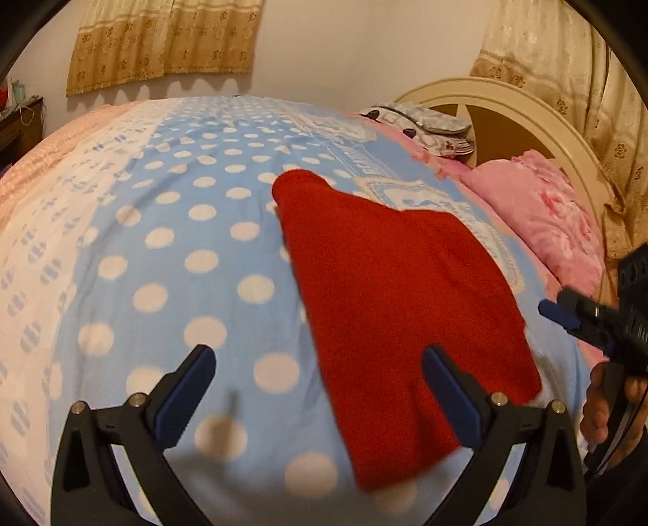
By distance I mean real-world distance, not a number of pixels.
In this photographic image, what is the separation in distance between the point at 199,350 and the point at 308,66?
2191 mm

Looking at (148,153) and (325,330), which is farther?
(148,153)

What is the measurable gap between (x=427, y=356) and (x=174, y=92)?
2141 millimetres

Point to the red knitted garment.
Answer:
[396,307]

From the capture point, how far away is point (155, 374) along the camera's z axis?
127mm

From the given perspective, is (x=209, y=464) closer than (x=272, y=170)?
Yes

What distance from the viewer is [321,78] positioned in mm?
1571

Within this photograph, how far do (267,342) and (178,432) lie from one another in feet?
0.347

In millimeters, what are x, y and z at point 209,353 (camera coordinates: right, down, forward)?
(-49, 35, 101)

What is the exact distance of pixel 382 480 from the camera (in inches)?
4.17

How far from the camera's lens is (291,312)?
192 millimetres

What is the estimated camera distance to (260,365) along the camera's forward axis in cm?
15.6

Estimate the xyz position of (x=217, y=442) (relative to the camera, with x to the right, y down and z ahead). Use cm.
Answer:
(-5.7, 9.6, 11.1)

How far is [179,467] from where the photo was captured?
9.1cm

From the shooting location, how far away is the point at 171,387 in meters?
0.072

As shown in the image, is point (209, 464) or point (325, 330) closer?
point (209, 464)

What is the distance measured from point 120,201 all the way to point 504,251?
2.092 feet

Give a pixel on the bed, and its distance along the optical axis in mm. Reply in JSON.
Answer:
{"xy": [170, 259], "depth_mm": 195}

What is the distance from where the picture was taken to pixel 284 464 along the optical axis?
0.112 metres
